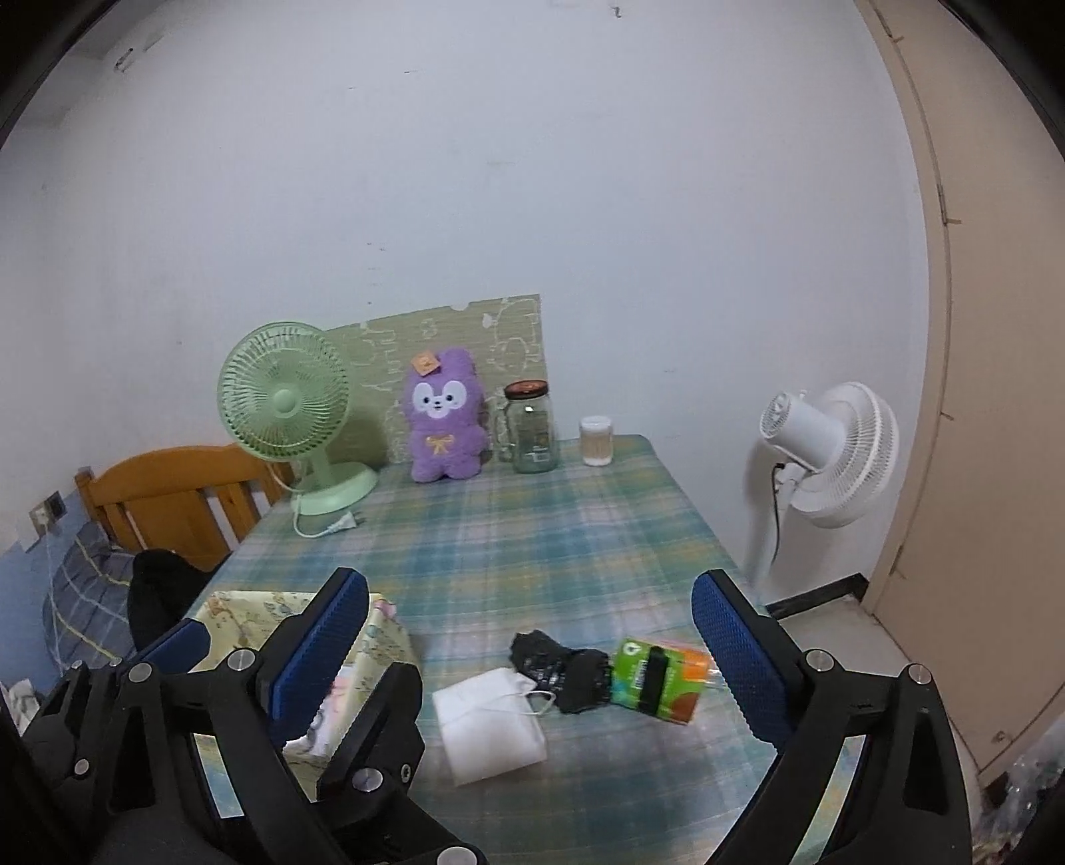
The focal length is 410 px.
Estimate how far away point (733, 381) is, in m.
0.75
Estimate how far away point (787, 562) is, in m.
0.98
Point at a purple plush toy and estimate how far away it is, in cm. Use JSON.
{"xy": [441, 404], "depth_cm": 65.6}
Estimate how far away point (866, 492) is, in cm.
51.6
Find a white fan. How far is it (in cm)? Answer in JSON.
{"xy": [837, 442], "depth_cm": 58.8}
